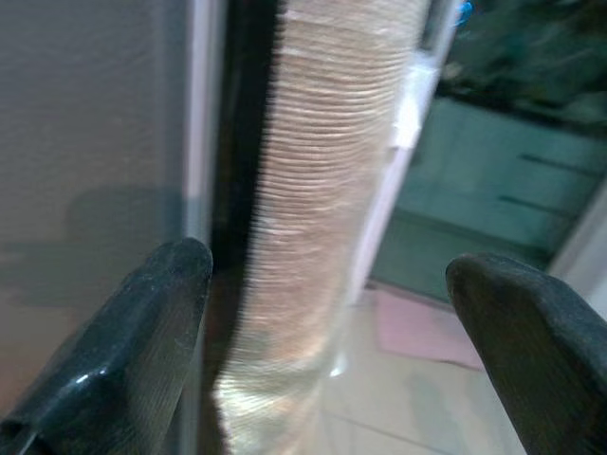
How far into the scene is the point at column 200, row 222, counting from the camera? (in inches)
3.8in
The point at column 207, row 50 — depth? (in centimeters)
8.6cm
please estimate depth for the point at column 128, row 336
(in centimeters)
6.2cm
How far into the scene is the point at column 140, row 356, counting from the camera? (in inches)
2.4in
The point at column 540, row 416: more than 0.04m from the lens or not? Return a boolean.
true
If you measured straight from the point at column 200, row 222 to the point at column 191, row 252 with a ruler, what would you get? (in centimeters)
0.9cm
